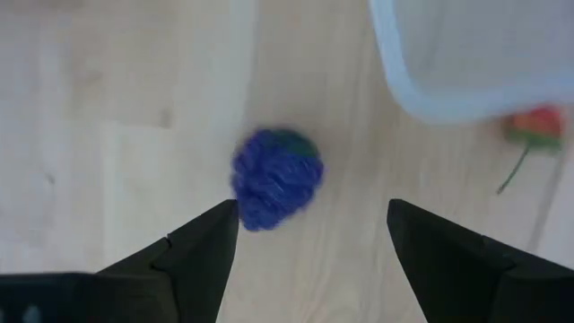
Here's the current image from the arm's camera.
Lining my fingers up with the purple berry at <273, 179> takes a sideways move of 0.019 m to the left.
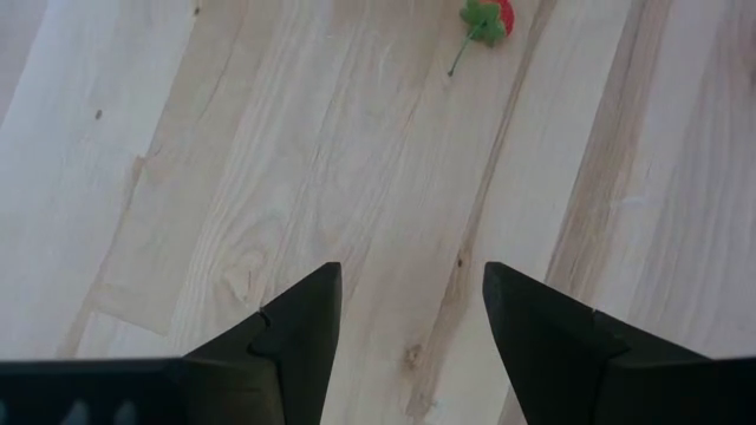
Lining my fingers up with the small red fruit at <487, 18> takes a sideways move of 0.044 m to the right.
